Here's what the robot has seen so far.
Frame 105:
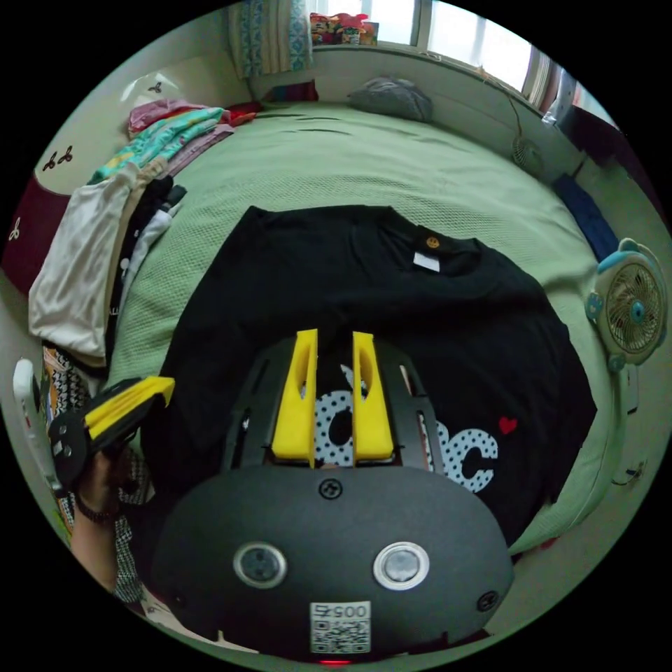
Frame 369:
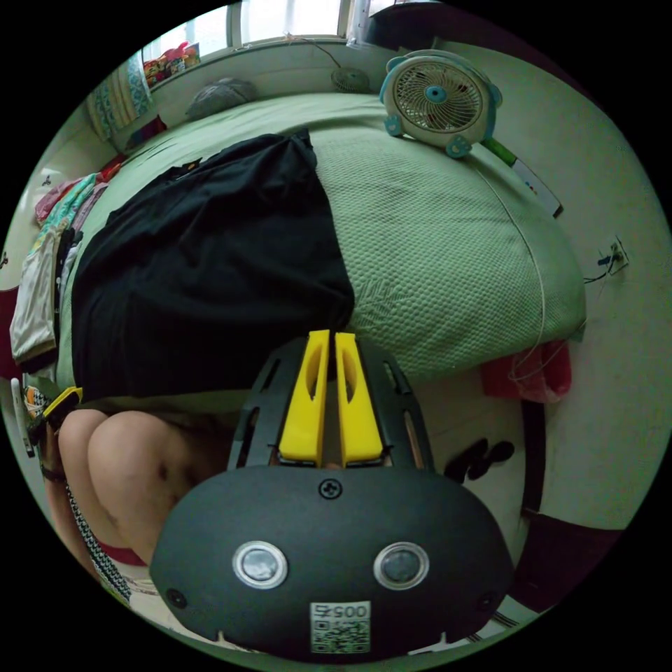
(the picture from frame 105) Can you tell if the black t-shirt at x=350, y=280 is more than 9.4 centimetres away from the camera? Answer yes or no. Yes.
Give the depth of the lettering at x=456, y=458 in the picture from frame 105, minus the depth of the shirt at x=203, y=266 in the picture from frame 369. -3.1 centimetres.
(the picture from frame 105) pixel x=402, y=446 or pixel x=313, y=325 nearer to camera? Pixel x=402, y=446.
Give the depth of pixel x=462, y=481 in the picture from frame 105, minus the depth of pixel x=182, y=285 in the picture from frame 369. -3.8 centimetres.
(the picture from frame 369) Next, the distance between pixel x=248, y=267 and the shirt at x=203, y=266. About 6.3 centimetres.
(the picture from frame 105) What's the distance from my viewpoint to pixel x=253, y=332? About 19.5 centimetres.
